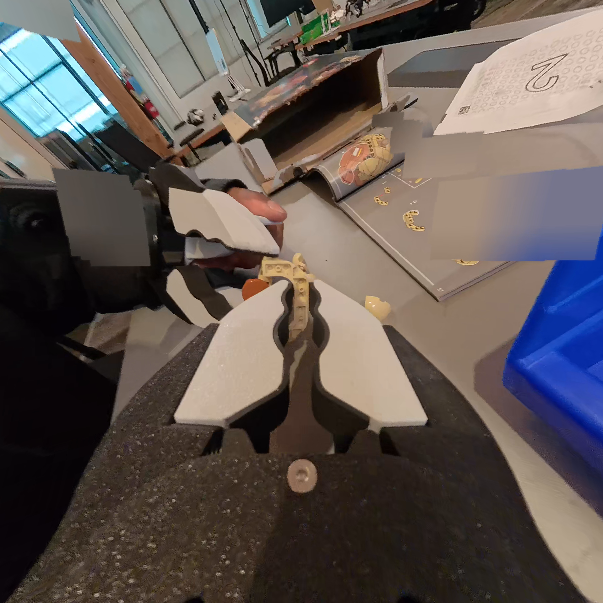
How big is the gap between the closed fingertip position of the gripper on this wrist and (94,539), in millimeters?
118

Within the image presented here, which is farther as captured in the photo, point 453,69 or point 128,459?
point 453,69

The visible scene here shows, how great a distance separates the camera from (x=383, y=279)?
0.211 meters

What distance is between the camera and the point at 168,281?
186 millimetres

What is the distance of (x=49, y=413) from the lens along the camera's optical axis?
0.725 ft

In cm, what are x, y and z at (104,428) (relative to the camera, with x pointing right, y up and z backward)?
(-19.6, -12.7, -25.1)

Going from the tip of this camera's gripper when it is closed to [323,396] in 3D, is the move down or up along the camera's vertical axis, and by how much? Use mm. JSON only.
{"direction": "down", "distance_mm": 36}

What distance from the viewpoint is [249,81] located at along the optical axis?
14.889 ft

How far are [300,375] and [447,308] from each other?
0.375ft

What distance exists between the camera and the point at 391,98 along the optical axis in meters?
0.442

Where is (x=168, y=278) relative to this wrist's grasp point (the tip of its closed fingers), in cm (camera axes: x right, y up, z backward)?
(-9.7, 0.7, -4.1)

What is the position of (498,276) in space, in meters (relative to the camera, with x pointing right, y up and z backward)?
(0.135, 0.017, -0.173)

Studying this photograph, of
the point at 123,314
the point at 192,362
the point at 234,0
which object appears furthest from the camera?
the point at 234,0

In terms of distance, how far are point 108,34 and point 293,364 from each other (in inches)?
287.36

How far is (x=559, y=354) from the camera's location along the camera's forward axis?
0.093m

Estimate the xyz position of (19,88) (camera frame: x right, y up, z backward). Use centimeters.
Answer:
(-414.7, 313.6, -371.8)

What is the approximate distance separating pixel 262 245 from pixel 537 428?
0.520ft

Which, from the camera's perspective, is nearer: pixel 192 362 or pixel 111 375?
pixel 192 362

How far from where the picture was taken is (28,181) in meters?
0.145

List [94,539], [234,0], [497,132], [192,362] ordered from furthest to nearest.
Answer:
1. [234,0]
2. [497,132]
3. [192,362]
4. [94,539]

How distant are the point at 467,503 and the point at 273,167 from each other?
454mm

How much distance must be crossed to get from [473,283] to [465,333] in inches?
1.56

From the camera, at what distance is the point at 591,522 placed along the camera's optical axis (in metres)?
0.099

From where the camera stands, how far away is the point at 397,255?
21.6 cm

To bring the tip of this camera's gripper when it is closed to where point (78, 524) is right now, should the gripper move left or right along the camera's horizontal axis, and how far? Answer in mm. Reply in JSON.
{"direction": "left", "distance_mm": 40}

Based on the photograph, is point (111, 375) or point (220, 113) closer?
point (111, 375)

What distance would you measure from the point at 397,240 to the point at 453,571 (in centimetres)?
22.1
